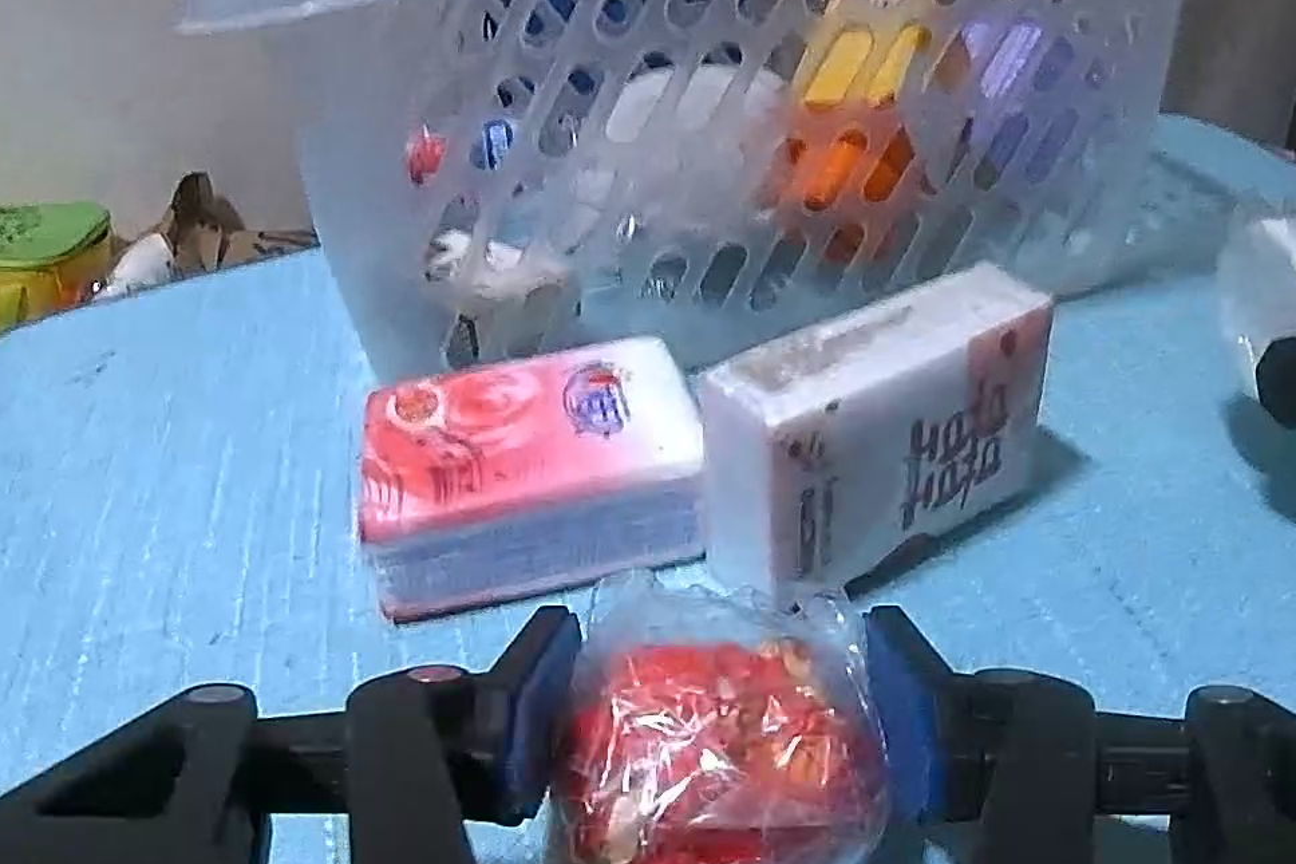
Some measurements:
<question>From the camera's spot, on which side of the pink tissue pack at 525,465 should I tell someone to look for the white tissue pack at 893,436, left or right?
Options: left | right</question>
<answer>right</answer>
<question>If a person has spotted the pink tissue pack at 525,465, is looking rightward in the picture the right advice for finding the white tissue pack at 893,436?
Options: no | yes</question>
<answer>yes</answer>
